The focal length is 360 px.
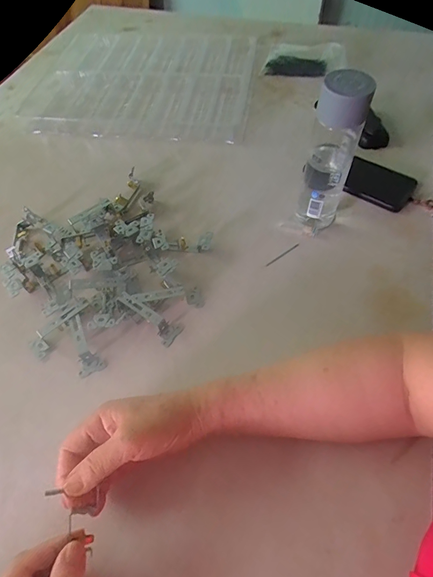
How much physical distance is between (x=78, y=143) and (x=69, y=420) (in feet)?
1.638

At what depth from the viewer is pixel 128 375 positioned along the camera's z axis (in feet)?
1.429

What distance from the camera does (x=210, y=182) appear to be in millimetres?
593

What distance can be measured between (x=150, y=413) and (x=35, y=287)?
286 mm

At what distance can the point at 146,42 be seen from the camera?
2.755ft

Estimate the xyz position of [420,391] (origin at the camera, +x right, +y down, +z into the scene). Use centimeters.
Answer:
(18.4, 9.3, 32.7)

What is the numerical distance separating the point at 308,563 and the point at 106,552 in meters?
0.183

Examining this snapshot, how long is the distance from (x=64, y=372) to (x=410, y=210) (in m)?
0.541

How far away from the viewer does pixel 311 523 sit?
0.346m

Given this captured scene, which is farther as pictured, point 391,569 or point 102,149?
point 102,149

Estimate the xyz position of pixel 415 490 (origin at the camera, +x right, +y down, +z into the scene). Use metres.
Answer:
(0.192, 0.196, 0.352)

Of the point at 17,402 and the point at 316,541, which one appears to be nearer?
the point at 316,541

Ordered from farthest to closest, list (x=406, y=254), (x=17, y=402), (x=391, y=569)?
(x=406, y=254) > (x=17, y=402) > (x=391, y=569)

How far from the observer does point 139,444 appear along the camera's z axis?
1.014ft

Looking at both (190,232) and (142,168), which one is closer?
(190,232)

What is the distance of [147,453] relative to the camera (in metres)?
0.318

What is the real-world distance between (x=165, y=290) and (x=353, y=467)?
29.0 centimetres

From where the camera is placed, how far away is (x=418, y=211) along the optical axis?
1.822ft

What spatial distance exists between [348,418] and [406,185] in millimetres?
440

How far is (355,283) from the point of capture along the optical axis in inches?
19.17

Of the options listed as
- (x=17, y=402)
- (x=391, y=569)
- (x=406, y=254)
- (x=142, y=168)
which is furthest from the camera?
(x=142, y=168)

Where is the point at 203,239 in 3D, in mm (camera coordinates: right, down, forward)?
(-18, -69, 511)

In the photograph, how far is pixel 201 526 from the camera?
1.130 ft
